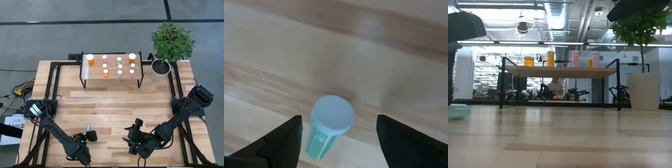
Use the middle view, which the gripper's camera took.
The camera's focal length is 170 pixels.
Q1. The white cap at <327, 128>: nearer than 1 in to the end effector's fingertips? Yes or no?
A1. Yes.

